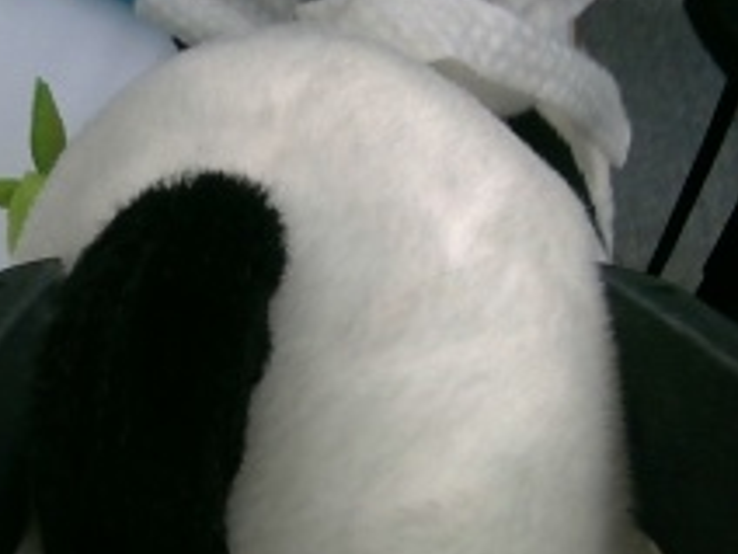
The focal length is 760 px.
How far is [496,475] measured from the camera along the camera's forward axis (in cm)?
7.9

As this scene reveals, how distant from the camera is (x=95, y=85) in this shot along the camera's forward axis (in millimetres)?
321

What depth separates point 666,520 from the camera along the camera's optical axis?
3.25 inches

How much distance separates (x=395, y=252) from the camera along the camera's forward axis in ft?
0.265

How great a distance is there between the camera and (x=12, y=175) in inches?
11.41

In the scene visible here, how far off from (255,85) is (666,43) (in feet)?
4.877

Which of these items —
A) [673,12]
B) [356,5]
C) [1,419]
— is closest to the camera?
[1,419]

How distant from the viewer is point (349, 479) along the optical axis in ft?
0.252

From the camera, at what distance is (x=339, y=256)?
81 mm

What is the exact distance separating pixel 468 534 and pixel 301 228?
3.5 centimetres

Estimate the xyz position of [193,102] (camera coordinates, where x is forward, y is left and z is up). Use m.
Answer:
(0.086, 0.021, 0.020)

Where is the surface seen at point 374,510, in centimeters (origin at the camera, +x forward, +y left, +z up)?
(7.6, 0.0, -2.3)

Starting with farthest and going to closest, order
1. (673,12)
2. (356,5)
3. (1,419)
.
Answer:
1. (673,12)
2. (356,5)
3. (1,419)

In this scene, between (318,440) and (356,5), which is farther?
(356,5)

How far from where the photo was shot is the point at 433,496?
0.077 meters

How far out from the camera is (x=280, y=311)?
7.9 centimetres

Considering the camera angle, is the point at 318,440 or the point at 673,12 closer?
the point at 318,440

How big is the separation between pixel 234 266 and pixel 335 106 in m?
0.023

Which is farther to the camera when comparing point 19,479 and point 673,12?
point 673,12

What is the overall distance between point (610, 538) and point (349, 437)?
1.24 inches

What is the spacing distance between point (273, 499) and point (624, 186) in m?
1.243

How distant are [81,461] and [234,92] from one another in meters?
0.044

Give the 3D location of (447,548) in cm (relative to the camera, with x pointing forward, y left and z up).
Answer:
(7.7, -0.7, -2.7)
